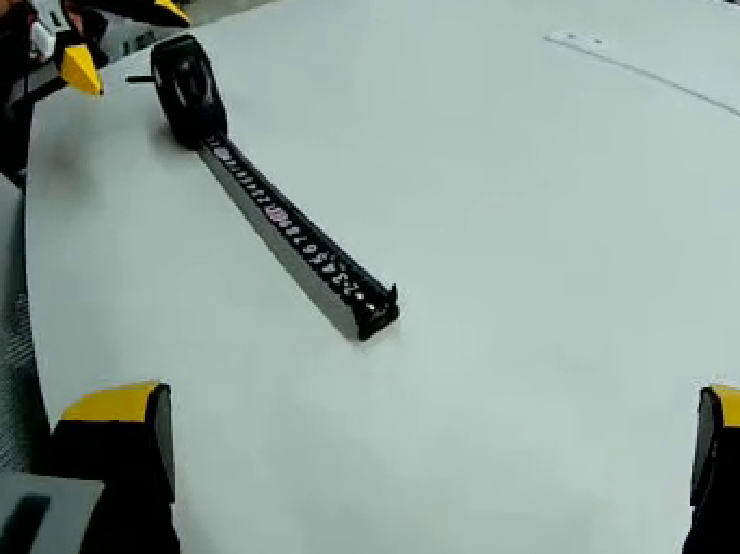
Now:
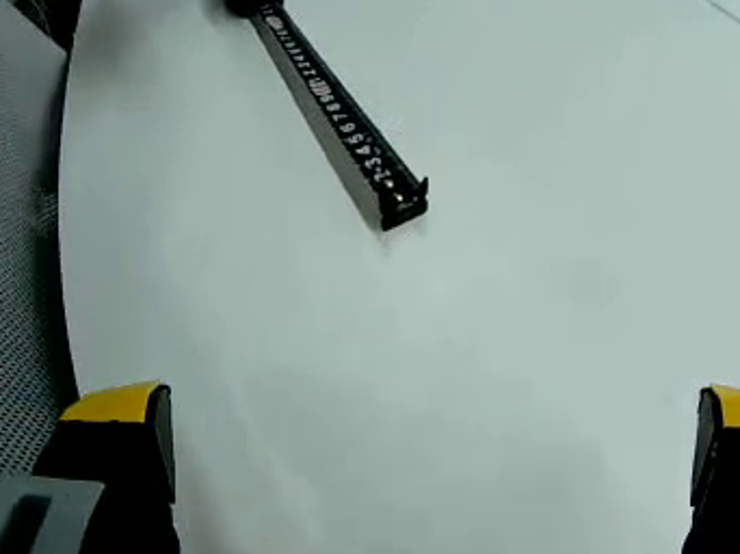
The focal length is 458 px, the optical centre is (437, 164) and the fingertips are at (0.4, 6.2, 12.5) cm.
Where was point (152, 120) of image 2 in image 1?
[116, 253]
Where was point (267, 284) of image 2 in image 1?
[254, 403]
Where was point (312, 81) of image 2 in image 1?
[268, 208]
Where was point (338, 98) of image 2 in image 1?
[296, 222]
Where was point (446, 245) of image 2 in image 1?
[423, 344]
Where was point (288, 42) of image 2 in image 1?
[239, 172]
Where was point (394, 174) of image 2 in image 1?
[363, 286]
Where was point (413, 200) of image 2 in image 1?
[385, 307]
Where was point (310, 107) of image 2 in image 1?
[269, 232]
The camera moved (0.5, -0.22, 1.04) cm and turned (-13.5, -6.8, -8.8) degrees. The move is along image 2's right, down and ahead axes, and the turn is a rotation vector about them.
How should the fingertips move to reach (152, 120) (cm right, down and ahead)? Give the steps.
Same point in image 1: (116, 253)
Lens distortion: too large to triangulate
Estimated depth ≈ 25.5 cm
Right of the camera ≈ -18.5 cm
Down from the camera ≈ -2.9 cm
Offset = (right, down, depth) − fingertips = (-18.5, -2.9, 25.5) − (0.4, 6.2, 12.5) = (-18.9, -9.1, 13.0) cm
Between the fingers? no
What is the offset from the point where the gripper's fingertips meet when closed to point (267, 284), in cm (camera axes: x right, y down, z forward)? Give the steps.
Same point in image 1: (254, 403)
Lens distortion: too large to triangulate
Estimated depth ≈ 19.0 cm
Right of the camera ≈ -7.6 cm
Down from the camera ≈ 5.4 cm
Offset = (right, down, depth) − fingertips = (-7.6, 5.4, 19.0) − (0.4, 6.2, 12.5) = (-8.0, -0.8, 6.5) cm
Between the fingers? no
